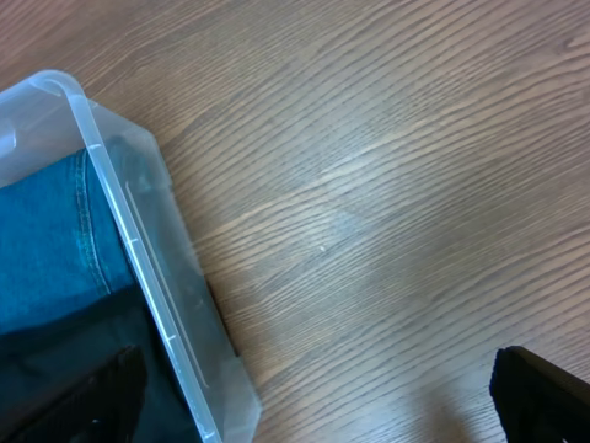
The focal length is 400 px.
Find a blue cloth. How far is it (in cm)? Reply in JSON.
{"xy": [49, 260], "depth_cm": 38.2}
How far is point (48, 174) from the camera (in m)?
0.385
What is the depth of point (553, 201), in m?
0.387
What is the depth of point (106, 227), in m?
0.370
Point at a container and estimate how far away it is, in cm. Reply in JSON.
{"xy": [39, 121], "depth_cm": 36.3}
